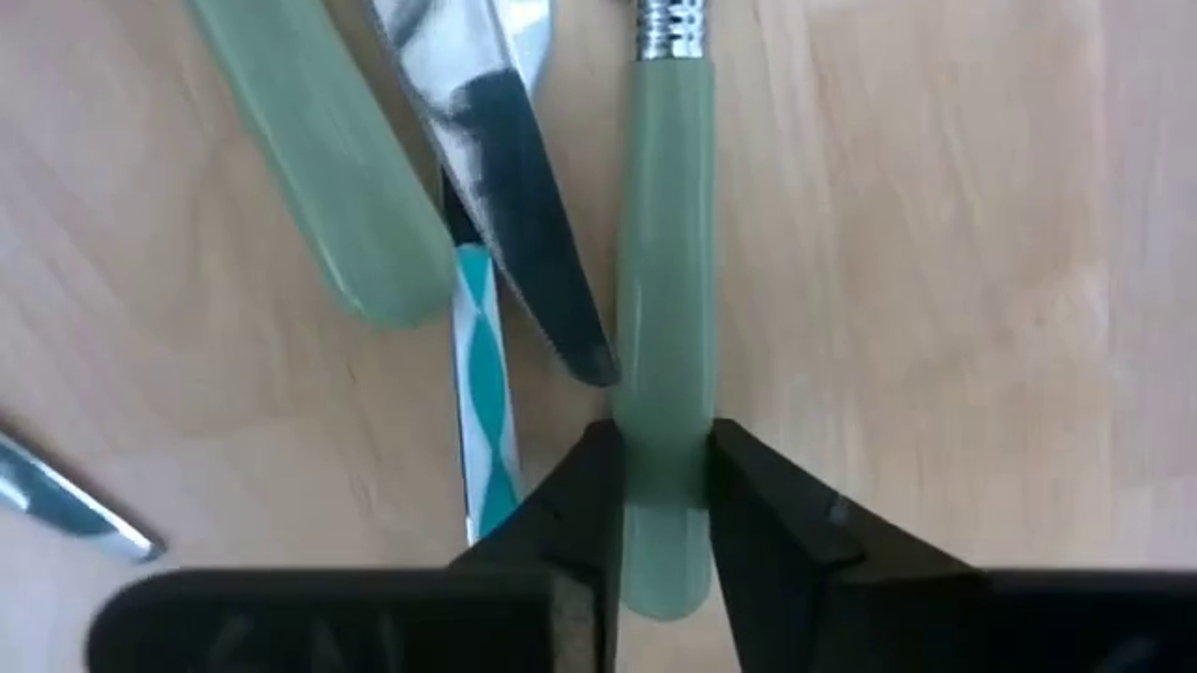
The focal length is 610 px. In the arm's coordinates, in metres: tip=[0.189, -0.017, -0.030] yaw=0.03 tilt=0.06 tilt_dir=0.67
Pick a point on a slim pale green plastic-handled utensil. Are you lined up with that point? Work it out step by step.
Slim pale green plastic-handled utensil: pixel (363, 212)
Going straight down, the gripper lands at: (659, 441)
Offset right in the picture: about -0.040 m
Offset up in the picture: about 0.044 m
Picture right, in the arm's axes = (cos(yaw), sin(yaw)) = (cos(0.03), sin(0.03)) = (1.000, 0.030)
Picture up, in the arm's axes = (-sin(yaw), cos(yaw)) = (-0.030, 1.000)
Move = offset right * picture right + offset up * picture up = -0.040 * (1.000, 0.030) + 0.044 * (-0.030, 1.000) = (-0.041, 0.043) m
Target = tip + move = (0.189, -0.017) + (-0.041, 0.043) = (0.148, 0.026) m
Length of the move = sqrt((-0.041)^2 + 0.043^2) = 0.059 m
Lined up (within 0.02 m)? 0.059 >= 0.02, so no
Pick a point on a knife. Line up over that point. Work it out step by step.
Knife: pixel (442, 36)
Going straight down, the gripper lands at: (659, 441)
Offset right in the picture: about -0.030 m
Offset up in the picture: about 0.063 m
Picture right, in the arm's axes = (cos(yaw), sin(yaw)) = (cos(0.03), sin(0.03)) = (1.000, 0.030)
Picture up, in the arm's axes = (-sin(yaw), cos(yaw)) = (-0.030, 1.000)
Move = offset right * picture right + offset up * picture up = -0.030 * (1.000, 0.030) + 0.063 * (-0.030, 1.000) = (-0.032, 0.062) m
Target = tip + move = (0.189, -0.017) + (-0.032, 0.062) = (0.157, 0.045) m
Length of the move = sqrt((-0.032)^2 + 0.062^2) = 0.070 m
Lined up to begin with (within 0.02 m)? 0.070 >= 0.02, so no
